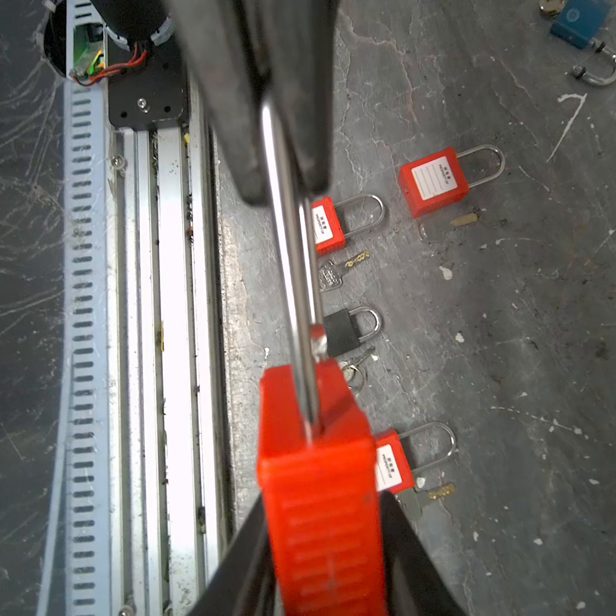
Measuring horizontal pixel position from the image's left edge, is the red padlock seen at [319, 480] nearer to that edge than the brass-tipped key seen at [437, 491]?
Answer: Yes.
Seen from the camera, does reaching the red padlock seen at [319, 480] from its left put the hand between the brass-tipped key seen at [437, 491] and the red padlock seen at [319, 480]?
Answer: No.
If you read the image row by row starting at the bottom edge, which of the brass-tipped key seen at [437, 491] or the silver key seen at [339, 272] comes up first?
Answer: The brass-tipped key.
